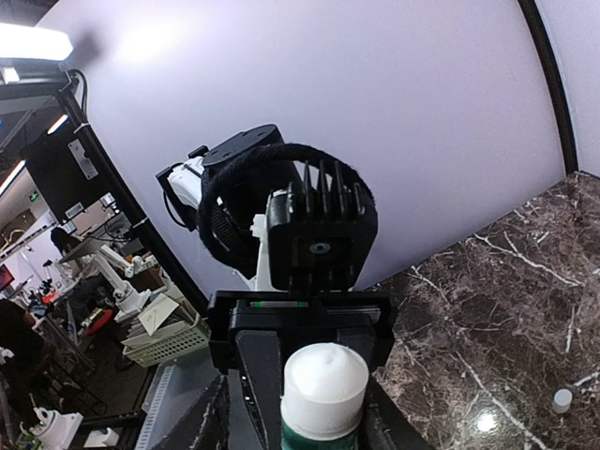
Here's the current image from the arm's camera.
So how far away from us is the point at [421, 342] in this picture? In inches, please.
18.9 inches
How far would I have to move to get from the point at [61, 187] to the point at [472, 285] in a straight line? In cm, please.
93.8 centimetres
